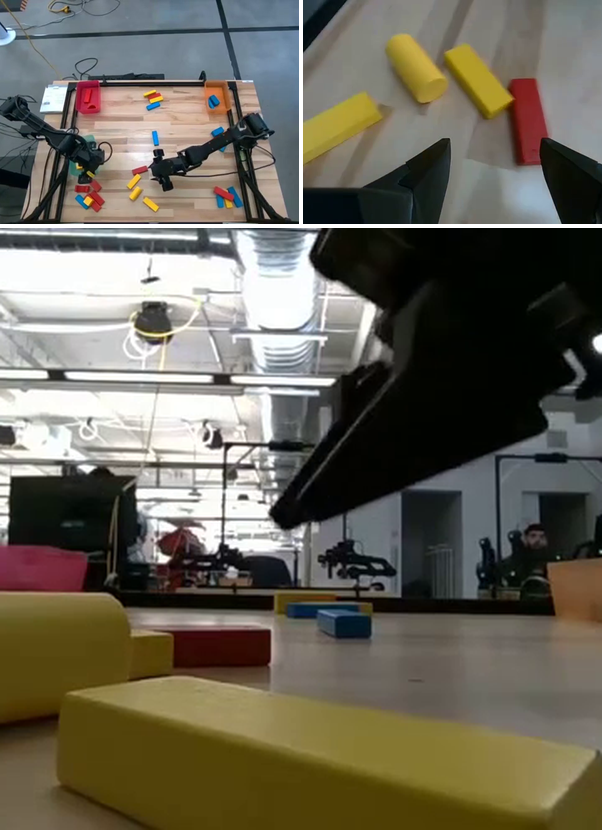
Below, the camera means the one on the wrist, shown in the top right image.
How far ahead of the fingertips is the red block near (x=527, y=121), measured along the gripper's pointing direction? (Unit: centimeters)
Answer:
approx. 5.7 centimeters
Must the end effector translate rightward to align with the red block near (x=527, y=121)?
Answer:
yes
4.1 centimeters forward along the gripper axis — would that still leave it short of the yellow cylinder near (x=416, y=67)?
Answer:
yes
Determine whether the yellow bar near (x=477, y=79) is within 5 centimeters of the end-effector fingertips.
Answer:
no
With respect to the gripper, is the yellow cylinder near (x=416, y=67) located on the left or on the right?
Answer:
left
